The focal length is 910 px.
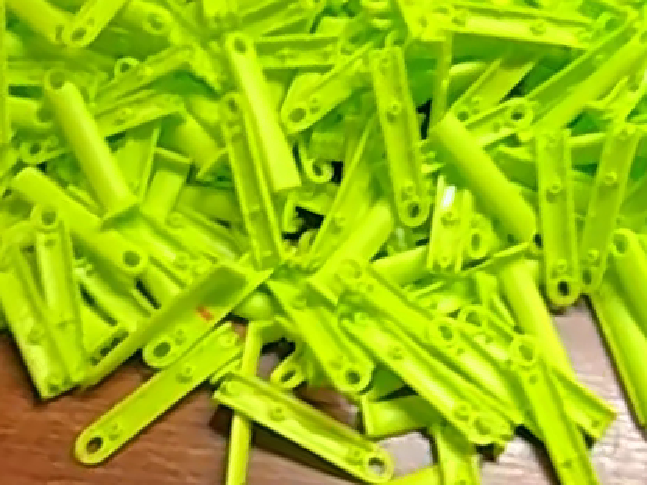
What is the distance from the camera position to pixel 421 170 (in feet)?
1.28

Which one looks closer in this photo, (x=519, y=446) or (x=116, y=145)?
(x=519, y=446)

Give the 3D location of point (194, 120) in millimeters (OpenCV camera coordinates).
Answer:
(-57, -54, 412)

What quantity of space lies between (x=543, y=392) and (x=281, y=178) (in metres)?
0.14

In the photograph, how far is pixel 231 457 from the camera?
359 millimetres

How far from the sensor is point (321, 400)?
0.37m

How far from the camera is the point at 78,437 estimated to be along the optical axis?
37.4 cm

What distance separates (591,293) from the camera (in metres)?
0.40

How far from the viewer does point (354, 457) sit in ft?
1.21

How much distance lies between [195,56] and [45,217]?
0.309 feet

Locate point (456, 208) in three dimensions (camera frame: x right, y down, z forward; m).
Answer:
(0.058, -0.015, 0.395)

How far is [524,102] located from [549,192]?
4.3 cm

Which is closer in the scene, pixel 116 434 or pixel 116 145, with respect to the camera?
pixel 116 434

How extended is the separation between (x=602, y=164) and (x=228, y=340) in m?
0.18

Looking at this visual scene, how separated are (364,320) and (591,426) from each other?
0.338 ft

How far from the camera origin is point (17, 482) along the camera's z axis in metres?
0.37

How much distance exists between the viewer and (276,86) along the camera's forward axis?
0.41 metres

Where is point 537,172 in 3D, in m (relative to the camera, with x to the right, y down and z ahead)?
(0.094, -0.031, 0.395)

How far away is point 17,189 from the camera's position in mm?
414

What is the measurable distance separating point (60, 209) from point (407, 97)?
15.6 centimetres
